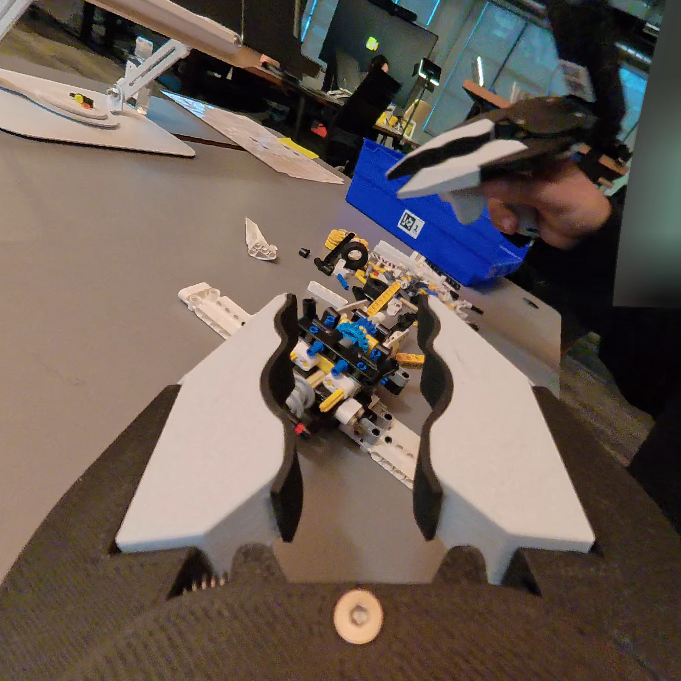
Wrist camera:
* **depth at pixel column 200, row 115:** 72.3 cm
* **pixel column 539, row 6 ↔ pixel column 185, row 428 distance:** 666.1 cm
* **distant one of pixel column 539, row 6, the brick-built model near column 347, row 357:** pixel column 539, row 6
